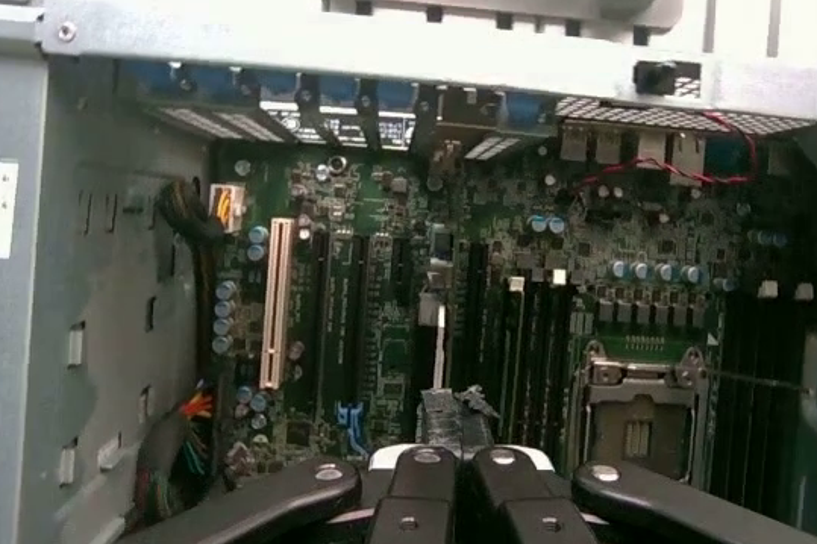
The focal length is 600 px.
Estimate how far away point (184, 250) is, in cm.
27.2
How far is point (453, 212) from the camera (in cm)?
31.5
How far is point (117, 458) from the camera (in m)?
0.227
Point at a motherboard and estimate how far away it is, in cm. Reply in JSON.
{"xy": [537, 279], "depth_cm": 30.2}
